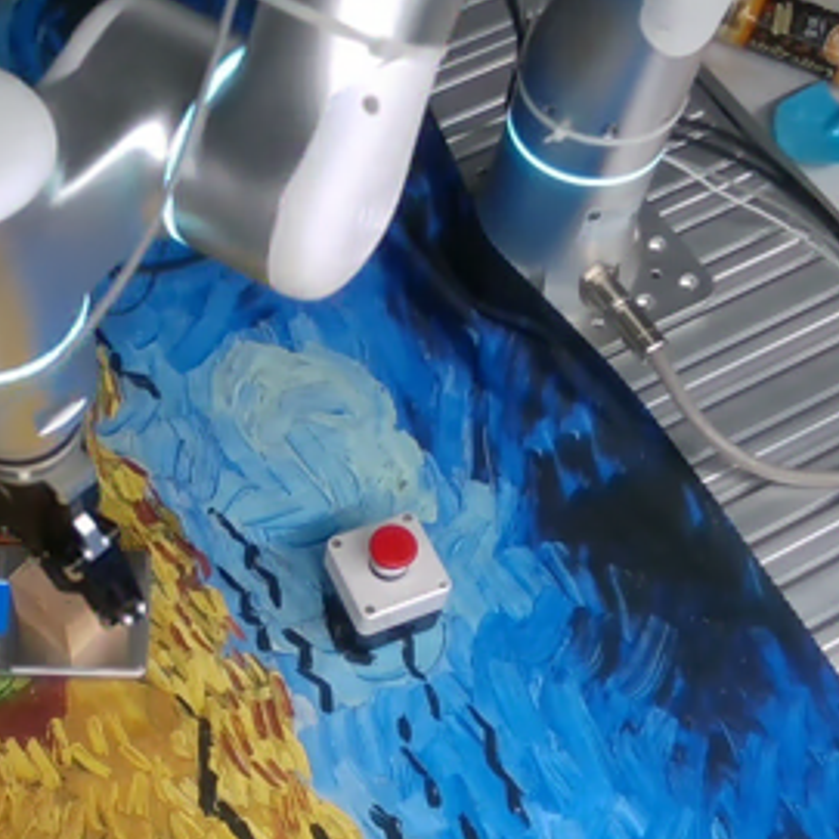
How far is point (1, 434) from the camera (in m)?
0.741
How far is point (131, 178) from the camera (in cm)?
64.8
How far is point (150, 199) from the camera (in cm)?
66.3
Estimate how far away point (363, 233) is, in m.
0.664
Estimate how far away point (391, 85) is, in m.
0.624
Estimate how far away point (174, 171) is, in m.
0.656
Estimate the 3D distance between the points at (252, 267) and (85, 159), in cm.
9.6
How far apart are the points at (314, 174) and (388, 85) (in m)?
0.050
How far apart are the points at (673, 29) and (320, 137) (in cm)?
43.2
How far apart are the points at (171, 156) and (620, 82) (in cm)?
47.1
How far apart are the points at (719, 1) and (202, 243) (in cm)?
47.3
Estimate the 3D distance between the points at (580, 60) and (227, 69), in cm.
43.7
